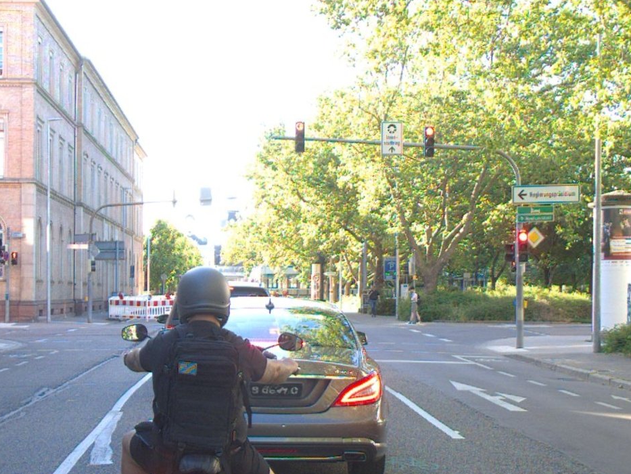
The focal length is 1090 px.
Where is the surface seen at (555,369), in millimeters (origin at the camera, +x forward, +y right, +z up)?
(23641, 5134, -2709)

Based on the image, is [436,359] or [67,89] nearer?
[436,359]

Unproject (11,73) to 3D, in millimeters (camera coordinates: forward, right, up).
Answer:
(47825, -13408, 6870)

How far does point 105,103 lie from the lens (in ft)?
233

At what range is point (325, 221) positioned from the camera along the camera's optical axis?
239ft

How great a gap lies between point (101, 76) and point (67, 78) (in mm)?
6349

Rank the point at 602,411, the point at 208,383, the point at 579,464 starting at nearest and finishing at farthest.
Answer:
the point at 208,383 < the point at 579,464 < the point at 602,411

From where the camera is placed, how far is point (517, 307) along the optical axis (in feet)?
173

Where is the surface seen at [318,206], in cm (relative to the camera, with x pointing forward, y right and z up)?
(7072, 20, 185)

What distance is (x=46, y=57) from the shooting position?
50.8 m

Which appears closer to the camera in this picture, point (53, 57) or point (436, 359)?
point (436, 359)

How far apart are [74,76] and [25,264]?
16.0m

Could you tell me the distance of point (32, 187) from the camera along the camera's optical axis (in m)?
47.6

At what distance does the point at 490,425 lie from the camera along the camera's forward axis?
12.7 m

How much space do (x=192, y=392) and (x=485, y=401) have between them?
453 inches

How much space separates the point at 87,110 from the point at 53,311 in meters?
14.8

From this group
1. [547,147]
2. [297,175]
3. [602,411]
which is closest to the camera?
[602,411]

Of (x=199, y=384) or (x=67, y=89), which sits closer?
(x=199, y=384)

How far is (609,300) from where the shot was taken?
3267 centimetres

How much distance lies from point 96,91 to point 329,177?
15.4m

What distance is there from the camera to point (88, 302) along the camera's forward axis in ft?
204

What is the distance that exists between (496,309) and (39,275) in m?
21.7

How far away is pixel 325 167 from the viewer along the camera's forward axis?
71.7 m
